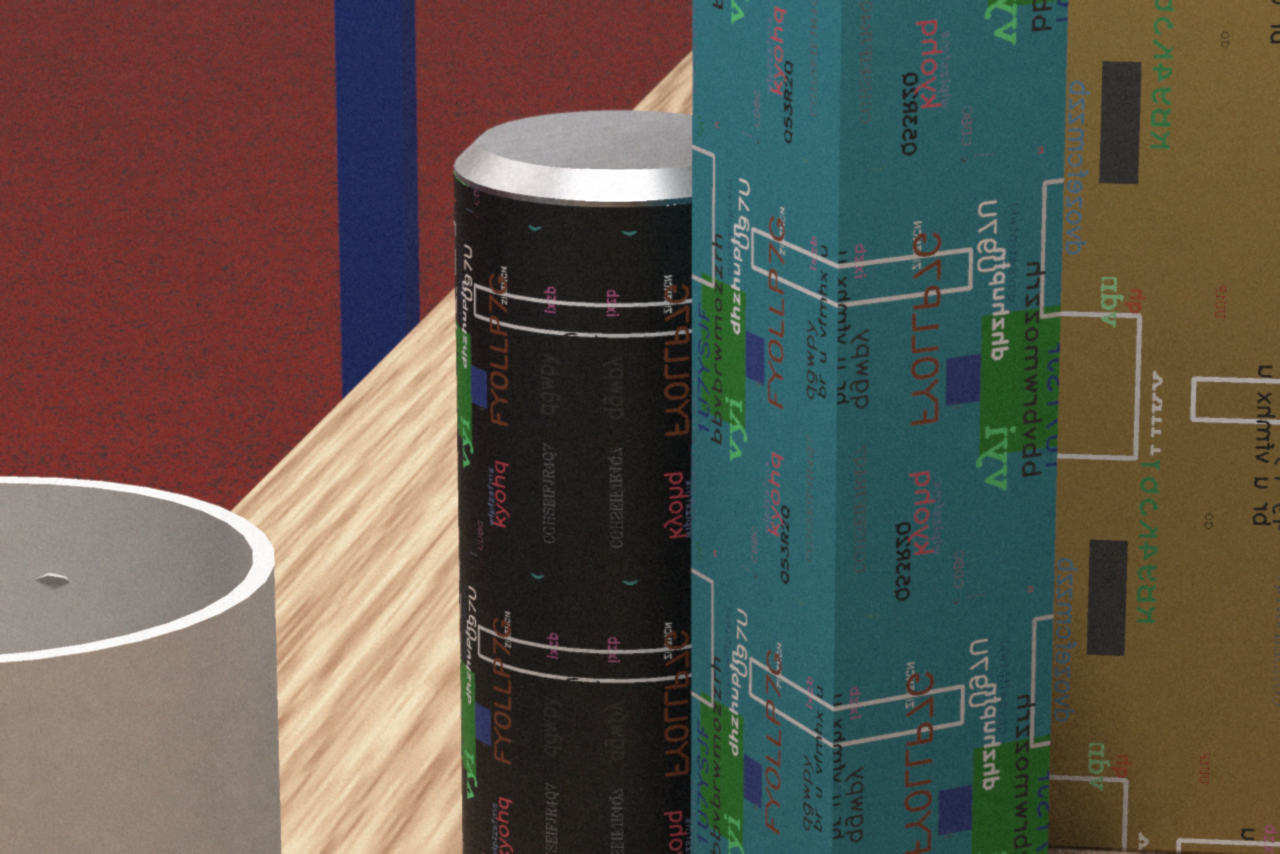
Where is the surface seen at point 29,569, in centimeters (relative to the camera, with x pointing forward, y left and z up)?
(69.9, 9.3, -2.2)

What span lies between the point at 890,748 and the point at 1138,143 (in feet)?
0.44

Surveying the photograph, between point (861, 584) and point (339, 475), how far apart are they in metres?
0.36

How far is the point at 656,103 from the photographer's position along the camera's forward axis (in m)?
1.42

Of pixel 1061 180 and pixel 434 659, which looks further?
pixel 434 659

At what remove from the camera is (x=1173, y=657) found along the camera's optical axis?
31.40 inches

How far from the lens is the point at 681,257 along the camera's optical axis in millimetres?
726

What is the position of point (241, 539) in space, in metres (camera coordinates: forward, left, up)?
(0.671, 0.058, -0.016)

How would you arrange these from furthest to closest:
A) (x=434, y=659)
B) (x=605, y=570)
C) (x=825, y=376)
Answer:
(x=434, y=659)
(x=605, y=570)
(x=825, y=376)

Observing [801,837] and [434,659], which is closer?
[801,837]

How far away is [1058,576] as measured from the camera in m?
0.80

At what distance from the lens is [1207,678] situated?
798 millimetres

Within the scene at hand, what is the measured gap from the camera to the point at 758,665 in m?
0.71

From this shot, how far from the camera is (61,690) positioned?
2.031ft

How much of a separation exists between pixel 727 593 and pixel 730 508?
0.046 feet

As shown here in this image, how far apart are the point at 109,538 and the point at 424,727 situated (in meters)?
0.19

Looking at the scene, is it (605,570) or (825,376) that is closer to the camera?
(825,376)

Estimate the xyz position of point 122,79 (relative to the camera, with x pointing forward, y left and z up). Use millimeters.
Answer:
(4421, 497, 334)

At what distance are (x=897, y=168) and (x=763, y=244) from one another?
0.095ft

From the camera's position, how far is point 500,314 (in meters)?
0.73

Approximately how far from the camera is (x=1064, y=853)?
2.651 ft

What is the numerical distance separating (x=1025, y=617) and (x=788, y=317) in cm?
6.0

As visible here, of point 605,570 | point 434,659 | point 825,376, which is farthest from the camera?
point 434,659
